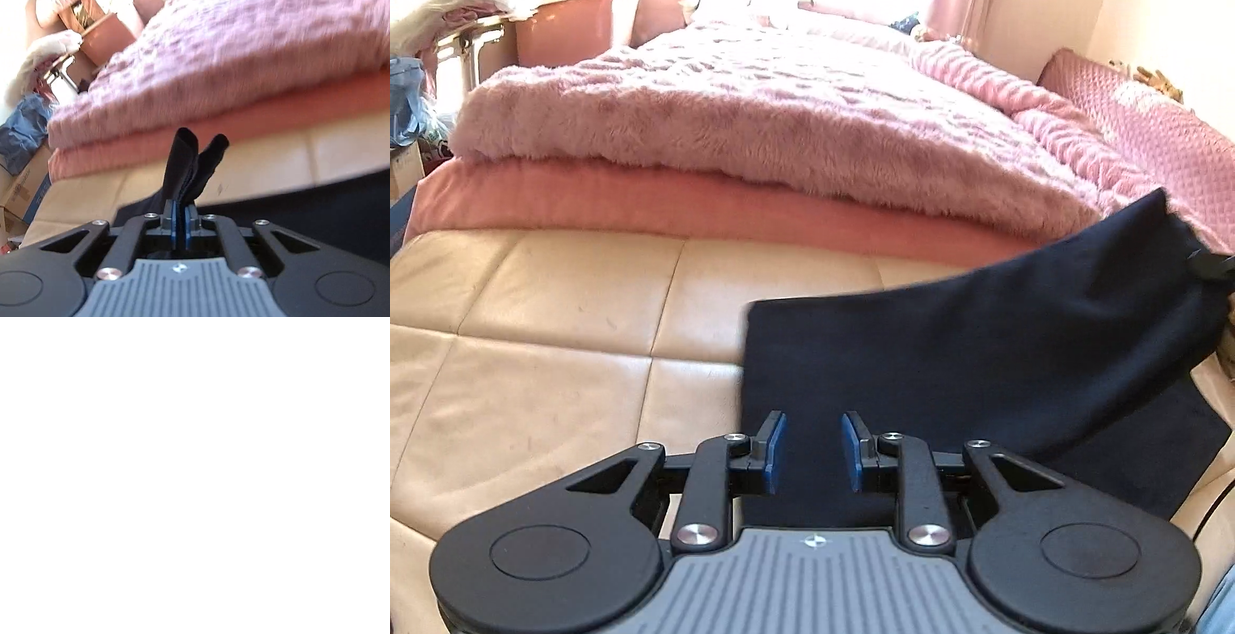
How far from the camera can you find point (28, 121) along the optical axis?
1.252m

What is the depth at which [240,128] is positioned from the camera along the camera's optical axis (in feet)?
1.483

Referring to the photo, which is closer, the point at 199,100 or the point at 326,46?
the point at 326,46

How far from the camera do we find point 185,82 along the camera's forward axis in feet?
1.579

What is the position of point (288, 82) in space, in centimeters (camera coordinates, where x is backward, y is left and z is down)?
(-40.5, -17.6, -13.8)

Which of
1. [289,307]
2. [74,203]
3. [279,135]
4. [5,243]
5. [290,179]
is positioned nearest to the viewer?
[289,307]

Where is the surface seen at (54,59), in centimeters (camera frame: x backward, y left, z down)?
(-137.5, 99.1, -69.9)

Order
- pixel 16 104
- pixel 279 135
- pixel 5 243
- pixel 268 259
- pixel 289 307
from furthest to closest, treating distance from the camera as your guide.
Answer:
pixel 16 104 → pixel 5 243 → pixel 279 135 → pixel 268 259 → pixel 289 307

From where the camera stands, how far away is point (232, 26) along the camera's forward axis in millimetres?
611

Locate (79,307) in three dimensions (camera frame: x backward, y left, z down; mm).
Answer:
(-42, 26, 35)

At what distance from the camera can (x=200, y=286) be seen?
0.175 feet

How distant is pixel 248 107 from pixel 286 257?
0.422 metres

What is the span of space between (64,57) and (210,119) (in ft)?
5.208

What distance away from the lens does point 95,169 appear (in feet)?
2.121

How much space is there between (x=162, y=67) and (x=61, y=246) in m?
0.555

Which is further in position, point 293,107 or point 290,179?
point 293,107

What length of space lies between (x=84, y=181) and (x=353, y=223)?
65.8cm

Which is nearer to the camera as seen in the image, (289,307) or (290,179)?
(289,307)

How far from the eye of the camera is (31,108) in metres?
1.275

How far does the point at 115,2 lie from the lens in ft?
5.267

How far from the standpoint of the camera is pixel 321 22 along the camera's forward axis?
1.249ft

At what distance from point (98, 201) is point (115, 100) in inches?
10.29

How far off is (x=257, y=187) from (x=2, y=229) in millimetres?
1543
